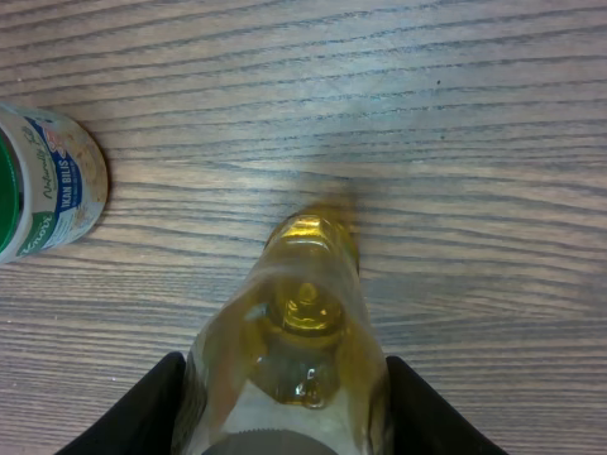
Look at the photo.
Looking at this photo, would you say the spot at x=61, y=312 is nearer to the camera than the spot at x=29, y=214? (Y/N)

N

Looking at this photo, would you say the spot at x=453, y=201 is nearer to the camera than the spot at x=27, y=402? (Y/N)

Y

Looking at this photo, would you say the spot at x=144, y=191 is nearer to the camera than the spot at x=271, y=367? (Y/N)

N

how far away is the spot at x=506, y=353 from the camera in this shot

19.7 centimetres

